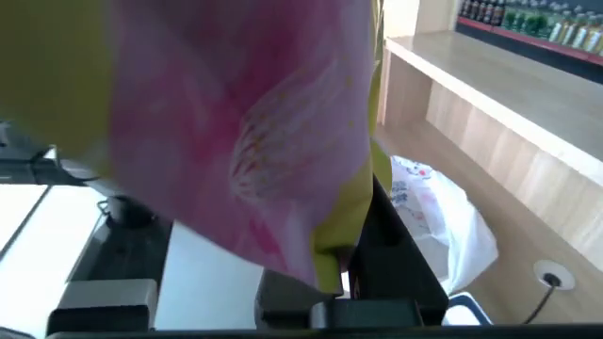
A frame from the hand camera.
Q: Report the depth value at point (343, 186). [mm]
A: 73mm.
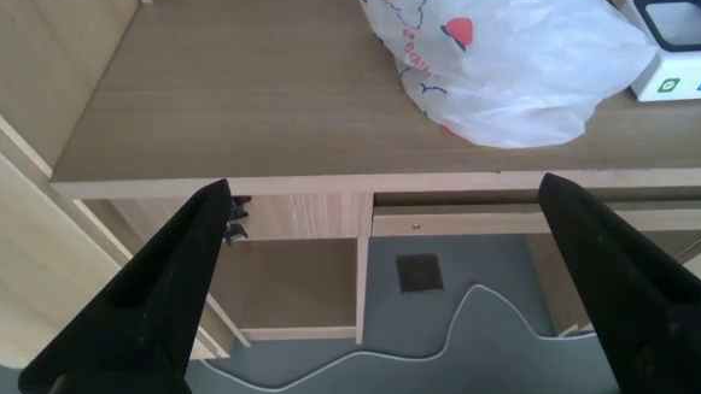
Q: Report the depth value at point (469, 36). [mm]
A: 331mm.
